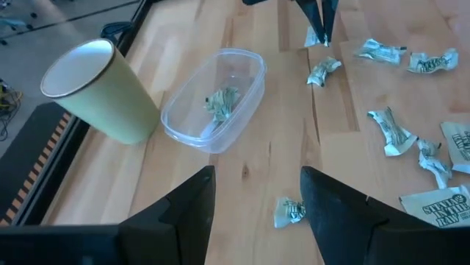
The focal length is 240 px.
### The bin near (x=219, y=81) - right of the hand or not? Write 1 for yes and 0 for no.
0

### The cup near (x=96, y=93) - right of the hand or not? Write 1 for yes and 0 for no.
0

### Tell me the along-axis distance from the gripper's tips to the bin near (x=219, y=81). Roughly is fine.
The bin near (x=219, y=81) is 11 inches ahead.

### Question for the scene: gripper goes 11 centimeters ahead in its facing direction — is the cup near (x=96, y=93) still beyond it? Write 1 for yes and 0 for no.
1

